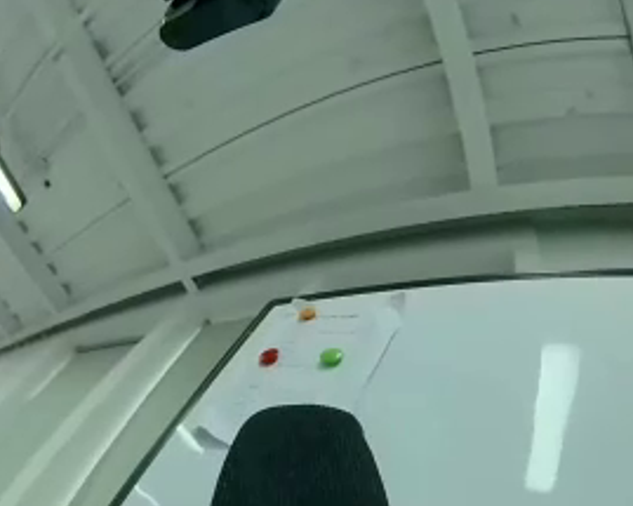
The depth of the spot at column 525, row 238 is 1.34 m.
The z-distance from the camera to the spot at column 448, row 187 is 1.59 m.
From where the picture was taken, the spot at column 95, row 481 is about 1.15 m away.
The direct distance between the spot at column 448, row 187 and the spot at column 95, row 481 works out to 2.01 m.
